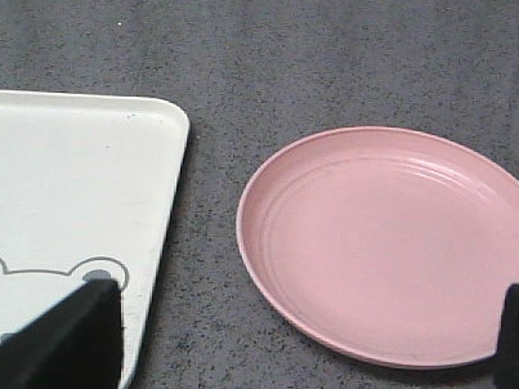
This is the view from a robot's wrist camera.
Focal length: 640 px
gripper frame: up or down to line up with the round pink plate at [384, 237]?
Down

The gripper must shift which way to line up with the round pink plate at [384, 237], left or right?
Right

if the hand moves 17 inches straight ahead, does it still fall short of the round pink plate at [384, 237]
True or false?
False

